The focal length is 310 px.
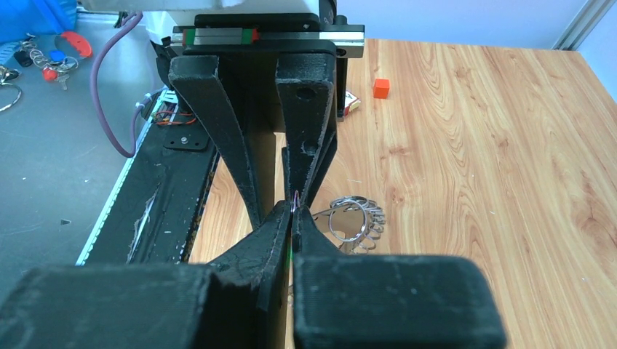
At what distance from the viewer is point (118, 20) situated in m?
0.709

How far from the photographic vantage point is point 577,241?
42.2 cm

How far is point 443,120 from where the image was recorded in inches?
21.63

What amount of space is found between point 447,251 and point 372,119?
251 mm

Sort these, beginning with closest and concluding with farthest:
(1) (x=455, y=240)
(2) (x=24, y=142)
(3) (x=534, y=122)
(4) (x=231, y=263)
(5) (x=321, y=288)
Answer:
(5) (x=321, y=288)
(4) (x=231, y=263)
(1) (x=455, y=240)
(2) (x=24, y=142)
(3) (x=534, y=122)

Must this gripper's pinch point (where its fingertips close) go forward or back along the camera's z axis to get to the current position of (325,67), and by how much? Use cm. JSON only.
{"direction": "back", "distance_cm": 3.2}

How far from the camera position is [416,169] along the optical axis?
19.20 inches

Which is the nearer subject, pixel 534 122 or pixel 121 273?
pixel 121 273

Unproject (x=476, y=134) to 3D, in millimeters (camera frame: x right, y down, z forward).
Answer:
(293, -65, 531)

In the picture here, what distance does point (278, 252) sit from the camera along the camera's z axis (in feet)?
0.294

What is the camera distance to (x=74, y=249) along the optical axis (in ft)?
1.312

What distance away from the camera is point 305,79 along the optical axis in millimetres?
116

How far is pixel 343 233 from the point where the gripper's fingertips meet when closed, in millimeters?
282

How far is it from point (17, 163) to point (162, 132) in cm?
21.7

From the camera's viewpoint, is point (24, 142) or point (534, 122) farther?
point (534, 122)

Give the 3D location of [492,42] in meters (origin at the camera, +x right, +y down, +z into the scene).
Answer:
(0.443, -0.307, 0.730)

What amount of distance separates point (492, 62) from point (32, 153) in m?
0.866

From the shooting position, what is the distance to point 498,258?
40.5 cm

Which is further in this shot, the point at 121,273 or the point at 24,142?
the point at 24,142

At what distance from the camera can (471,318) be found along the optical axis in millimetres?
30

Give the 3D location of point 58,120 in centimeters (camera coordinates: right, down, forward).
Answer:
(-42.5, -9.0, 53.2)

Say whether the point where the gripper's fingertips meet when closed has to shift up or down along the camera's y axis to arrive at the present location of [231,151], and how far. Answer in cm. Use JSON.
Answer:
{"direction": "up", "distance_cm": 2.8}

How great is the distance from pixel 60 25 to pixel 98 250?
22.25 inches

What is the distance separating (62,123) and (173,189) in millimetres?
256

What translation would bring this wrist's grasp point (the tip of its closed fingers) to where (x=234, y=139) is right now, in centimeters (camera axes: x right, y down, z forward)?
(-2.8, -3.4, 0.0)

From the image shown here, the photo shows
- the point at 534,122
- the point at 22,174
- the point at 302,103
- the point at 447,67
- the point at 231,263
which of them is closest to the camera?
the point at 231,263

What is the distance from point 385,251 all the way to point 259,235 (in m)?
0.338
